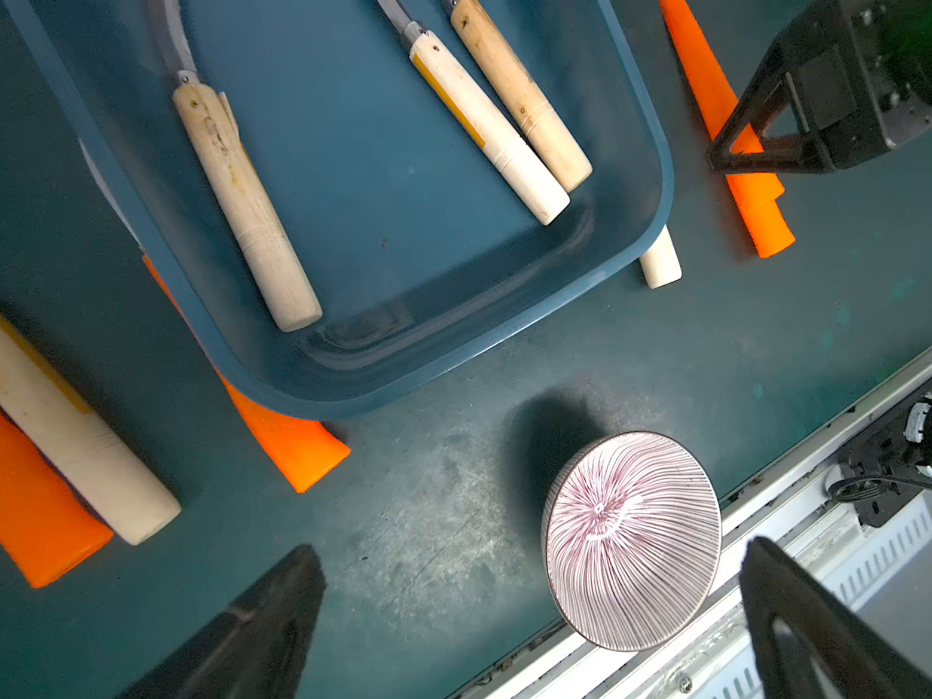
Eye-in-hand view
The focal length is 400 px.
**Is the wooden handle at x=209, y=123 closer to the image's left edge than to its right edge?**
yes

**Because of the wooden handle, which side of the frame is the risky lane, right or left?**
left

